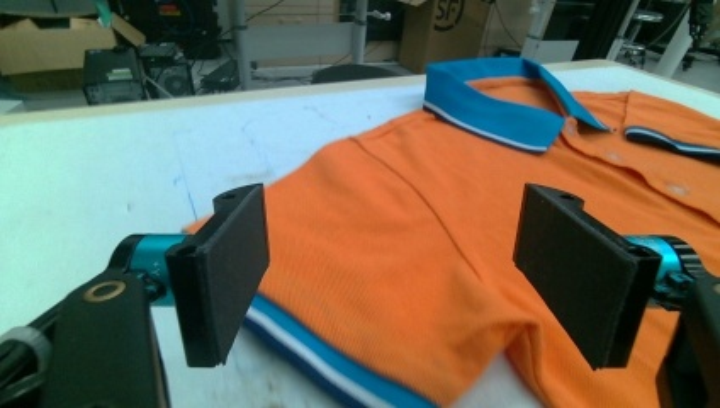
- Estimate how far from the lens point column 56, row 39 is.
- approximately 152.6 centimetres
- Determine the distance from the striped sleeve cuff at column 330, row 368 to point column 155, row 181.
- approximately 16.9 centimetres
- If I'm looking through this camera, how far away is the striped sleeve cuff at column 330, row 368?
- approximately 13.9 centimetres
